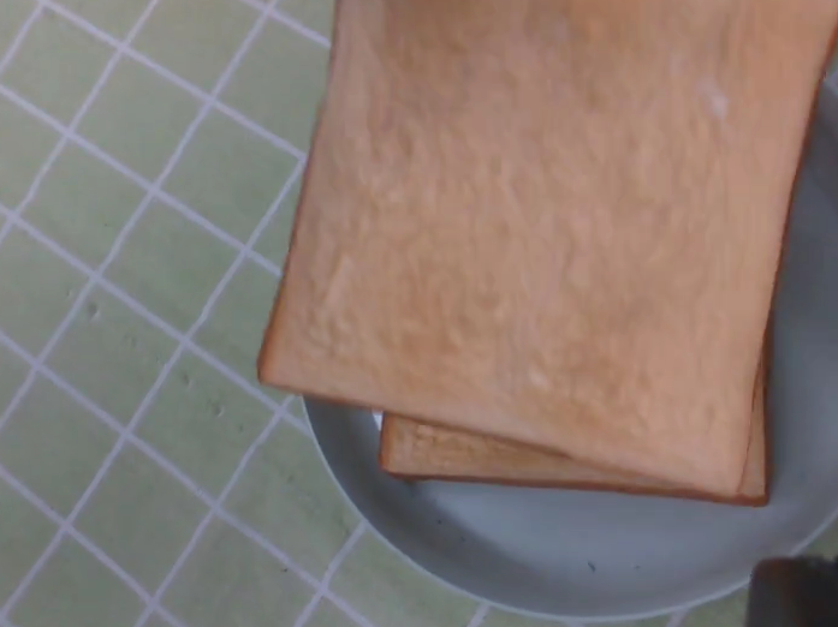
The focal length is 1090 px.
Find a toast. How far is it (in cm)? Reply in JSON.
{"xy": [524, 299], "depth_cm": 26.0}
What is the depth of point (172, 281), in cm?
40.0
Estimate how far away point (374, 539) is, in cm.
35.2
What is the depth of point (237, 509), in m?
0.371
